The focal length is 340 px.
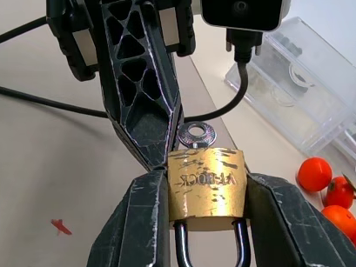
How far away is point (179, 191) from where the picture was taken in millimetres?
100

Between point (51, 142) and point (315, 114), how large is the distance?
33.4cm

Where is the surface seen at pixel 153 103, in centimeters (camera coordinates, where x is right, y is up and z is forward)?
(-0.9, 1.1, 13.0)

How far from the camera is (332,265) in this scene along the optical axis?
0.200ft

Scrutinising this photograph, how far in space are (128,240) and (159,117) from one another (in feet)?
0.227

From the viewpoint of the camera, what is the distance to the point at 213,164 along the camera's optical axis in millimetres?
101

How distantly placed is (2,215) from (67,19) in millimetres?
134

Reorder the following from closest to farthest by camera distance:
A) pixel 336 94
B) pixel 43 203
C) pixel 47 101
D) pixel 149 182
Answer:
pixel 149 182 → pixel 43 203 → pixel 47 101 → pixel 336 94

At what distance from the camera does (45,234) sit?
21.9cm

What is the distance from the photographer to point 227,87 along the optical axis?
1.598 ft

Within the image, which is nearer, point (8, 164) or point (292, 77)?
point (8, 164)

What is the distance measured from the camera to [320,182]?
0.400 metres

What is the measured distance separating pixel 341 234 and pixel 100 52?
11.1 cm

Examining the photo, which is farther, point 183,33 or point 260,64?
point 260,64

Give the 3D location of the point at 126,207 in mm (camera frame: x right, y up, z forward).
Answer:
(-12, -18, 80)

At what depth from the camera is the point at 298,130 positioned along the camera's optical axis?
1.528 feet

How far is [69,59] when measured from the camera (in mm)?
170
